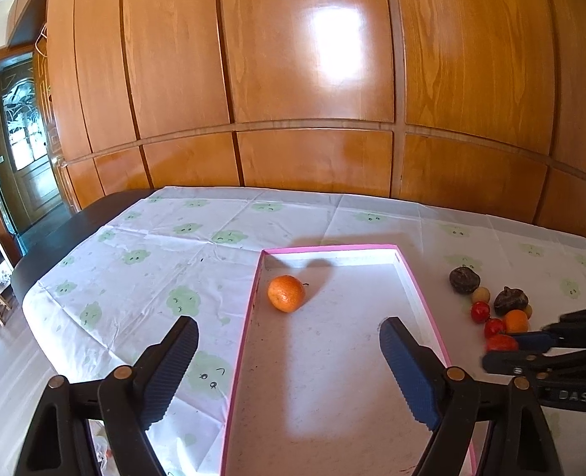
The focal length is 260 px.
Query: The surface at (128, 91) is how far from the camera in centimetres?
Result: About 60.7 centimeters
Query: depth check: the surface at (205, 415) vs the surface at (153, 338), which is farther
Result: The surface at (153, 338)
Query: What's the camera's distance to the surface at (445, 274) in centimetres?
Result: About 32.5 centimeters
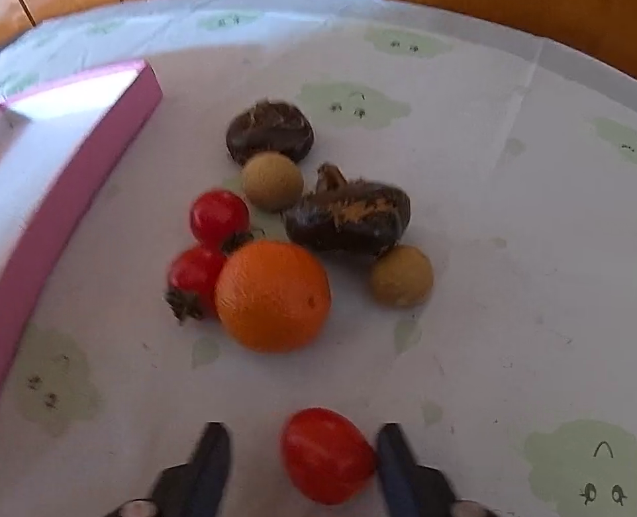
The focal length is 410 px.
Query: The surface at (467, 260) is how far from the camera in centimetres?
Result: About 16.4 centimeters
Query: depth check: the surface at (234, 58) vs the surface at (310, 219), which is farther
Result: The surface at (234, 58)
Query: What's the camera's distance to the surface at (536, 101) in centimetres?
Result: About 22.5 centimeters
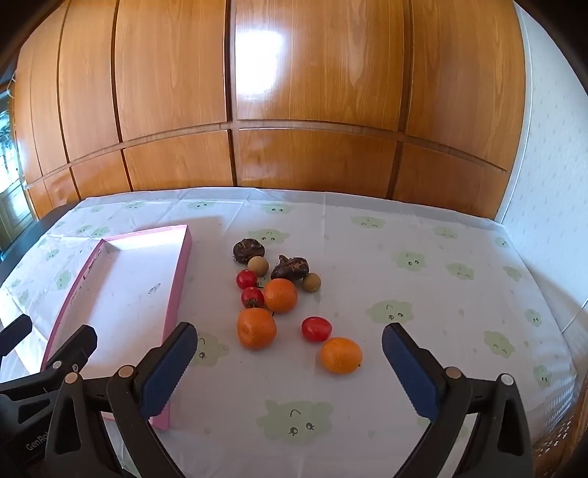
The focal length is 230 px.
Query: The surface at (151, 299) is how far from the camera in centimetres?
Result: About 25.3 centimeters
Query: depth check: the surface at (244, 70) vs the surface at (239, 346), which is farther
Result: The surface at (244, 70)
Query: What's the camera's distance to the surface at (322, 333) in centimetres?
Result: About 21.8 centimeters
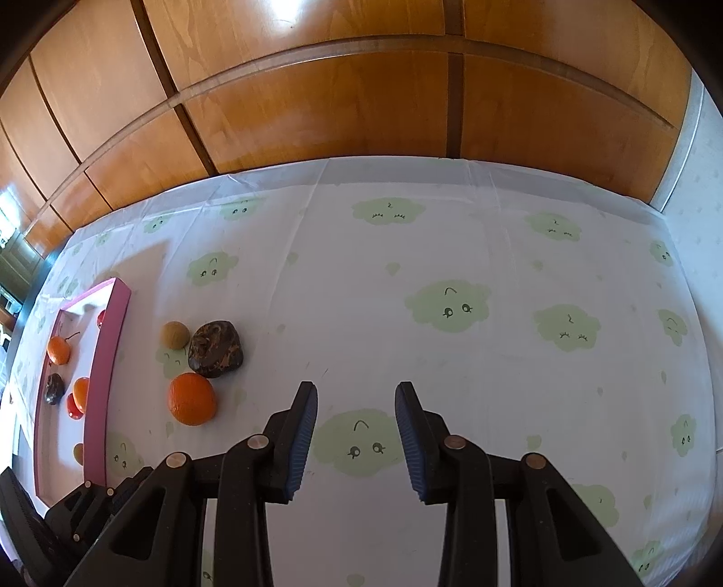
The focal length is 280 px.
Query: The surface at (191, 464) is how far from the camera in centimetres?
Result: About 6.4 centimeters
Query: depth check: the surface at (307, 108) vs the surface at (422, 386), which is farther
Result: The surface at (307, 108)
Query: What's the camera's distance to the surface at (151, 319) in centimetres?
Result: About 24.1 centimeters
